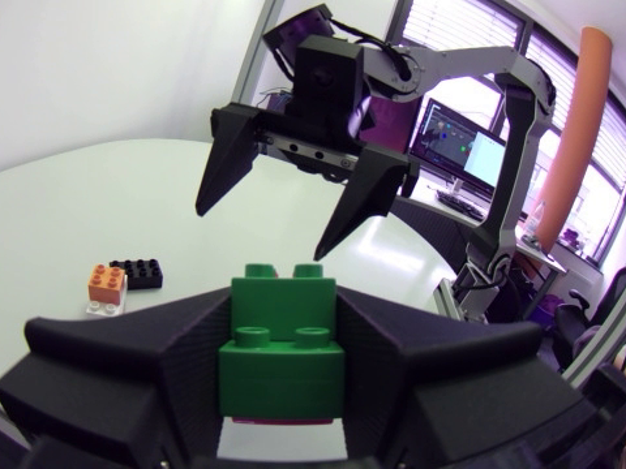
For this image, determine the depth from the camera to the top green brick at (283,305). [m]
0.084m.

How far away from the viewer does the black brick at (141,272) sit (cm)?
29.3cm.

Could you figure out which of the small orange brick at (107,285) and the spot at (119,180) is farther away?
The farther one is the spot at (119,180).

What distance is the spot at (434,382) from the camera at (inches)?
Its depth is about 1.5in.

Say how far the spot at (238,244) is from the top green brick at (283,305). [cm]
Close to 39.8cm.

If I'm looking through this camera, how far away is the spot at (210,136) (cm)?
It's 123.3cm away.

